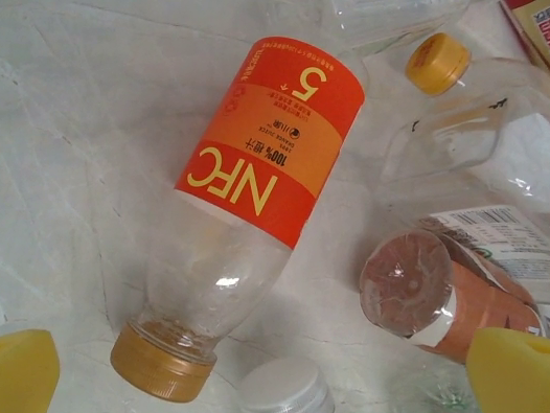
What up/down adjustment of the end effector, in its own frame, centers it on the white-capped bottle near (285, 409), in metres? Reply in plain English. The TCP, moving up or down in the gripper frame to center on the white-capped bottle near (285, 409), needs to go 0.077 metres down.
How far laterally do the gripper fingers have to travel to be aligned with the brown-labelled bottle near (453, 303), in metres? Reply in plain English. Measured sideways from the fingers, the position of the brown-labelled bottle near (453, 303) is 0.084 metres right.
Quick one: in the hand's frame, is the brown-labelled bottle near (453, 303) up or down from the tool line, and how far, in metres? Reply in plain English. The TCP, moving up or down in the gripper's own frame to center on the brown-labelled bottle near (453, 303), needs to go 0.047 metres down.
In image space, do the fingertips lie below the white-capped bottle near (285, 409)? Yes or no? No.
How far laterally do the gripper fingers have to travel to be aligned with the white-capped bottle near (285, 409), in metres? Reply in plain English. Measured sideways from the fingers, the position of the white-capped bottle near (285, 409) is 0.010 metres right.
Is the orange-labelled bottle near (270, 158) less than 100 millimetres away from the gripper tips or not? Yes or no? Yes
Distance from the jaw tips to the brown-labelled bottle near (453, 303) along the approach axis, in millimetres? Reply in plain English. The along-axis distance from the fingertips to the brown-labelled bottle near (453, 303) works out to 70 millimetres.
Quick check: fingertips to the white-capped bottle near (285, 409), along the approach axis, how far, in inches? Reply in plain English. Measured along the approach axis, the fingertips are short of the white-capped bottle near (285, 409) by 1.7 inches.
